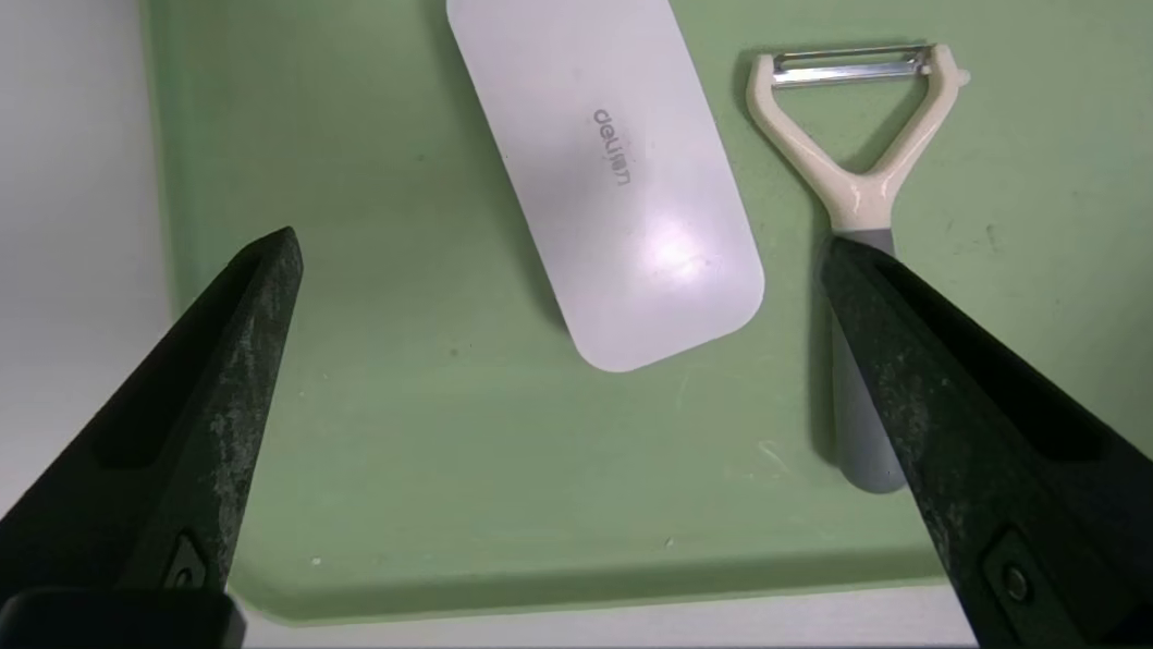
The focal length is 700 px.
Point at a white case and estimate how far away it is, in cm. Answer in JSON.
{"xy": [572, 44], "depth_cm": 20.3}
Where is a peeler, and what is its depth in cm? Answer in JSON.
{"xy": [857, 193], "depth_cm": 22.0}
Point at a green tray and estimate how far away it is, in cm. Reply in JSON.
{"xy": [493, 479], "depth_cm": 24.1}
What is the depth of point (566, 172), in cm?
20.3
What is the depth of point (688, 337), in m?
0.213
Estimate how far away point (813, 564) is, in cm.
24.2
